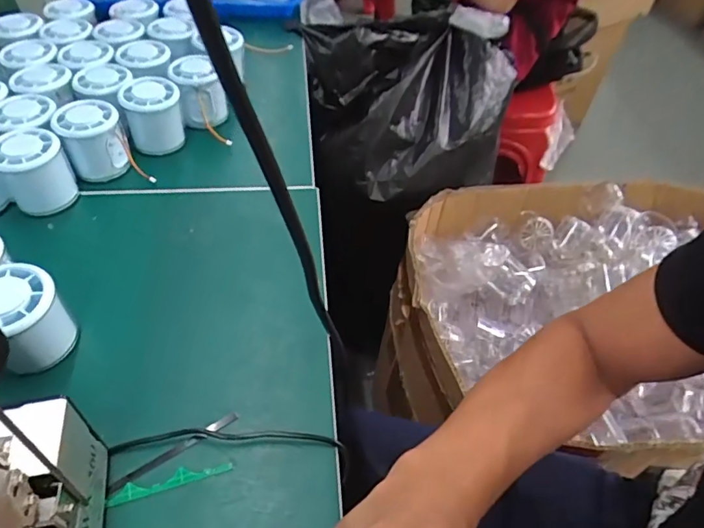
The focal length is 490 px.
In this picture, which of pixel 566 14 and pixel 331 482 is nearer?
pixel 331 482

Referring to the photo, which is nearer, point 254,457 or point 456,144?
point 254,457

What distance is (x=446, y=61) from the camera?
90.9cm

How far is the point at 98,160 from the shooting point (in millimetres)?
458

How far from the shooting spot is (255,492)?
0.298 metres

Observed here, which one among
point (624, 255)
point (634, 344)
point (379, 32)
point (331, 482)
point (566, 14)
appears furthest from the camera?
point (566, 14)

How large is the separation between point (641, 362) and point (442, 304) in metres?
0.383

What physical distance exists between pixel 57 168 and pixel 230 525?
1.116 feet

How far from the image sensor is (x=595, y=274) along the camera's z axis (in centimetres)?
81.5

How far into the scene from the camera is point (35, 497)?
0.220 metres

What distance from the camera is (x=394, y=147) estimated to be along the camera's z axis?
0.782 m

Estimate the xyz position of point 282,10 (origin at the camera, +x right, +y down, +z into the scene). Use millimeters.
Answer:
(-102, -373, 719)

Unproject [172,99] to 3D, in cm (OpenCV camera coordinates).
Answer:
(-17.7, -16.2, 47.9)

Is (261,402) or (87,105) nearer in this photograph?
(261,402)

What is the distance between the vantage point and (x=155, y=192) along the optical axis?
0.464 metres

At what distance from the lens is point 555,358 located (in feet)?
1.231

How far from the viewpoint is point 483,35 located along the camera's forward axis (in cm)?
87.8

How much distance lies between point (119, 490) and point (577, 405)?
0.314 meters

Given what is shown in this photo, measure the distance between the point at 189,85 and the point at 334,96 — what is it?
0.924ft

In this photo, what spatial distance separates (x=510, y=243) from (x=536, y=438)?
0.547 meters

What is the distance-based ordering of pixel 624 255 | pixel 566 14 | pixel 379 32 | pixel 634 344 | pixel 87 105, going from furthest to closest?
pixel 566 14, pixel 624 255, pixel 379 32, pixel 87 105, pixel 634 344

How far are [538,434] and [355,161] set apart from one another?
52.0cm

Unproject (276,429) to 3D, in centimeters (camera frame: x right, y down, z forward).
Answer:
(-5.0, 10.8, 32.2)
